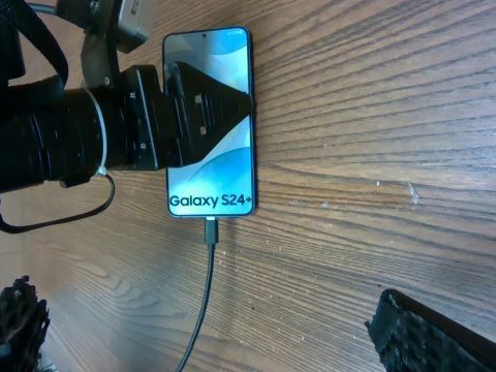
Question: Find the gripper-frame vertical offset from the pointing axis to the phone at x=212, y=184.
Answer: Shift 0.047 m down.

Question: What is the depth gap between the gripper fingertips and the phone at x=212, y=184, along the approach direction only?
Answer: 0.187 m along the approach axis.

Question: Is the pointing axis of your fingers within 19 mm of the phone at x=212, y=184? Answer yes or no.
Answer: no

